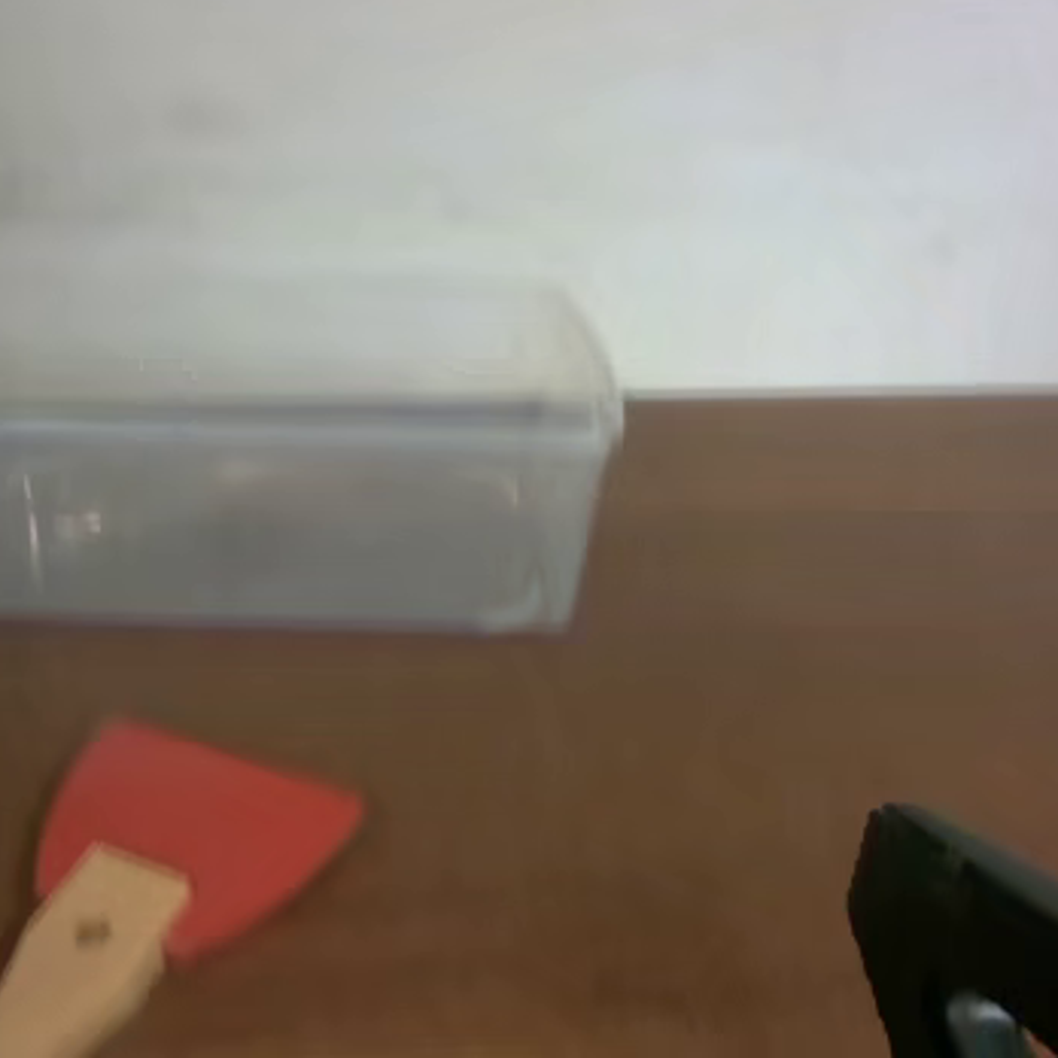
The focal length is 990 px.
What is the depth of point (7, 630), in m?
0.413
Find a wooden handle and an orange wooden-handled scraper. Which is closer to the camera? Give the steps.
Wooden handle: pixel (83, 968), depth ≈ 25.9 cm
Orange wooden-handled scraper: pixel (193, 834), depth ≈ 30.2 cm
Comparison: 25.9 < 30.2
Closer: wooden handle
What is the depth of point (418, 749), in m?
0.356
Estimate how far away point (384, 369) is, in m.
0.628
